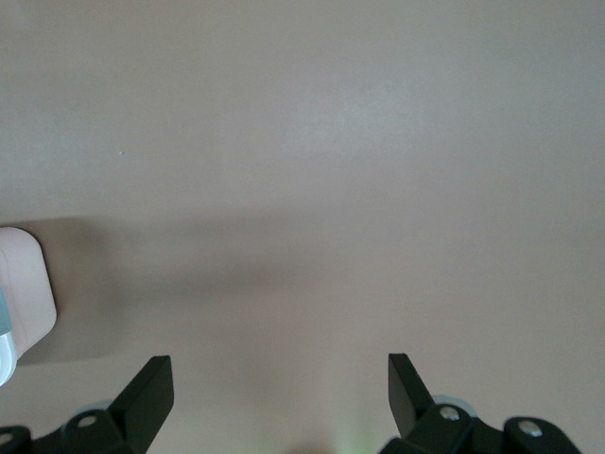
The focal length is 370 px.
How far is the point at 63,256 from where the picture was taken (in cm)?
61.9

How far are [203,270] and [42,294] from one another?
0.853ft

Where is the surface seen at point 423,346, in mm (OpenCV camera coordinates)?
(211, 211, 650)

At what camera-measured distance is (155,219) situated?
607mm

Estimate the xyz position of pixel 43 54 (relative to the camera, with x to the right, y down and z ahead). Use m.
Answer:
(-0.403, -0.268, 0.559)

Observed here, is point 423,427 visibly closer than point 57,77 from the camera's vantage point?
Yes

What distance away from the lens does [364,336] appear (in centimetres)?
64.6

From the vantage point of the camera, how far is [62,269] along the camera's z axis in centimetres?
62.4

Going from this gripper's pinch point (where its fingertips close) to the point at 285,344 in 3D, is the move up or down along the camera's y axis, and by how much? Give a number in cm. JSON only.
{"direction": "down", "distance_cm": 14.7}

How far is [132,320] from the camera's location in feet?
2.102

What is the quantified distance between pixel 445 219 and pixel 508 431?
0.542 meters

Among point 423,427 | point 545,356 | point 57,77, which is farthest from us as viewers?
point 545,356

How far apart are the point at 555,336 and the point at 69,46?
37.01 inches

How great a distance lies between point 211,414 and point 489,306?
1.772 feet

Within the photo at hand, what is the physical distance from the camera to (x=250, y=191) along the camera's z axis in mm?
598

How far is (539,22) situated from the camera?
0.549 m

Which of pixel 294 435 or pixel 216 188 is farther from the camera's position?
pixel 294 435

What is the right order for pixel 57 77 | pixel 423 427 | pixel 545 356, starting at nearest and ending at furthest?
pixel 423 427 < pixel 57 77 < pixel 545 356

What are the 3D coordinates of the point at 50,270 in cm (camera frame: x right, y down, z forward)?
(-43.8, 7.1, 62.4)

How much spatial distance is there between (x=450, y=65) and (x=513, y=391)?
0.583 metres

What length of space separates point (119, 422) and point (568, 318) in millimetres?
748

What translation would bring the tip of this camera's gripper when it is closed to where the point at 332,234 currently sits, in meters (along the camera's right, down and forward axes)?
(0.057, -0.050, 0.448)

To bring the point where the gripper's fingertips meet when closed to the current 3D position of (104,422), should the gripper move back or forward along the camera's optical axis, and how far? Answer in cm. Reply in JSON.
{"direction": "back", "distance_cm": 5.9}

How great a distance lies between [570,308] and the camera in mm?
636

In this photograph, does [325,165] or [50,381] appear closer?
[325,165]

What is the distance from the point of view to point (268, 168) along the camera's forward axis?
591 millimetres

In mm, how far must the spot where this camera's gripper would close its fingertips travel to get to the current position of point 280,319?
487
